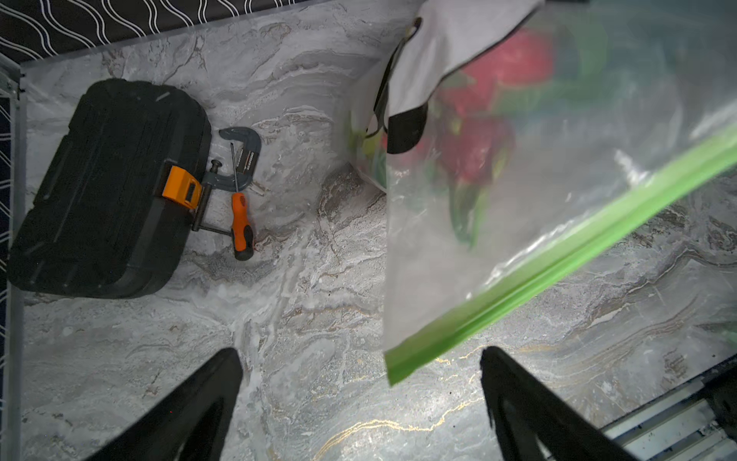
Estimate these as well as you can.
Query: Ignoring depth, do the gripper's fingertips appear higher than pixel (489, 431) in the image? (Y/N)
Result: Y
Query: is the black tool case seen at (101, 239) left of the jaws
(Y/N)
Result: Y
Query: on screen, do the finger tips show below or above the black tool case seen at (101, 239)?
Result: below
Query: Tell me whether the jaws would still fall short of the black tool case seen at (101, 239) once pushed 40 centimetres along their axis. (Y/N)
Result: N
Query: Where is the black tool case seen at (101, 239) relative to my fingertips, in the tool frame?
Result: left 28.2 centimetres / down 5.4 centimetres / forward 17.5 centimetres
